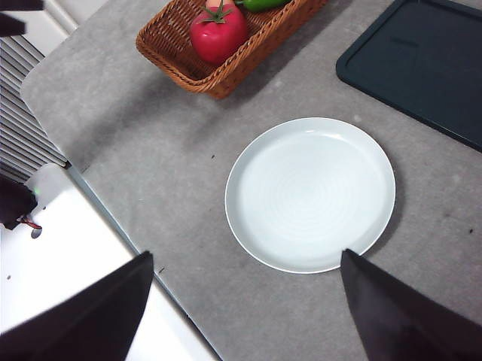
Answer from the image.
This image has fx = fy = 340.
Prompt: Which way should the camera pan to push the tray seen at x=422, y=67 out of the frame as quickly as possible: left or right?
Response: Left.

Prompt: If the image were rotated by two quarter turns, would the tray seen at x=422, y=67 sit on the left or right?
Response: Left.

